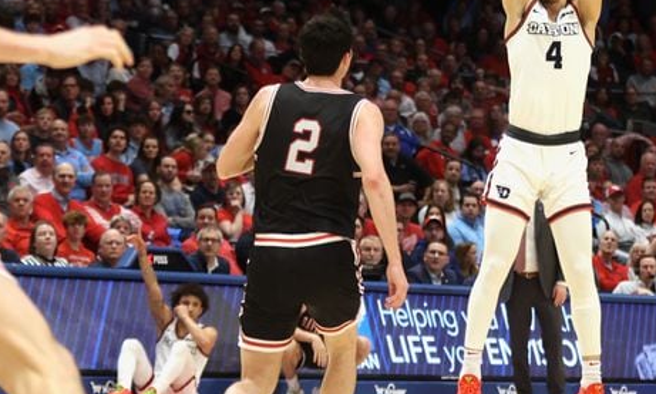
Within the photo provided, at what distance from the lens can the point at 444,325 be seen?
1591 centimetres

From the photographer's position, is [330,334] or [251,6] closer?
[330,334]

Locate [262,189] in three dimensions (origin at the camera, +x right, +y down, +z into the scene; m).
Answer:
(-0.29, -0.03, 8.20)

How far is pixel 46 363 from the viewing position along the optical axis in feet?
14.2

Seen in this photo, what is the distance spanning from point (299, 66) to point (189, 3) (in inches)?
65.7

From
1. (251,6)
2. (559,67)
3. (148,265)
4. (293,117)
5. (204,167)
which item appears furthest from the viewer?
(251,6)

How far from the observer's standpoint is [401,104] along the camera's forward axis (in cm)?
2083

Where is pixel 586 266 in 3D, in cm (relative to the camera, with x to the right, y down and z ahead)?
(139, 38, 993)

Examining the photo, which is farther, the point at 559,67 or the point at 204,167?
the point at 204,167

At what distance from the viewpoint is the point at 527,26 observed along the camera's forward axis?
9.88 m

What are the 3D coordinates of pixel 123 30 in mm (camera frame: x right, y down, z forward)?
(-2133, -1738, 19433)

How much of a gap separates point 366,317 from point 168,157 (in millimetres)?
2353

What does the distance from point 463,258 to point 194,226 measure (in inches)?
95.7

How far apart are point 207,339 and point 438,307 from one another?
9.47 ft

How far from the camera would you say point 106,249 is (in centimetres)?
1445

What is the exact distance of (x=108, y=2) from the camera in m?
20.2

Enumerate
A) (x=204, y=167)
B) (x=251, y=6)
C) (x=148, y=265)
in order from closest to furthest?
(x=148, y=265) < (x=204, y=167) < (x=251, y=6)

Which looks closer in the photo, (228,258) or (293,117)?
(293,117)

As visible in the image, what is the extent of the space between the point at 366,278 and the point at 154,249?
2.03 m

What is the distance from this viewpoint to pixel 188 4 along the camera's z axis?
20973 millimetres

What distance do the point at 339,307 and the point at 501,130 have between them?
44.4ft

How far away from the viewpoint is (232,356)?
14.8m

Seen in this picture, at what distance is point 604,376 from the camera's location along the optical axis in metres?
16.9
